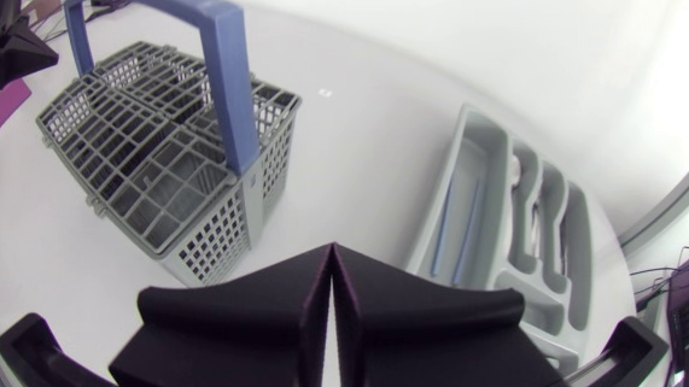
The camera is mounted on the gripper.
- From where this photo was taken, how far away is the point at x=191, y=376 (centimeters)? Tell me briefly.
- The depth of the point at x=191, y=376 is 2.9 cm.
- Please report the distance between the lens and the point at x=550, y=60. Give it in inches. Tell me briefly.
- The point at x=550, y=60 has a depth from the camera of 16.7 in.
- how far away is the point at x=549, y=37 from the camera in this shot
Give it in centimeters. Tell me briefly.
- Seen from the camera, the point at x=549, y=37 lies at a depth of 38.9 cm.
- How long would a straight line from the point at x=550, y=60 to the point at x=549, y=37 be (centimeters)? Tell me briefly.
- Measured point to point, the point at x=550, y=60 and the point at x=549, y=37 are 5.4 cm apart.
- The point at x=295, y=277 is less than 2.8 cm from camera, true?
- no
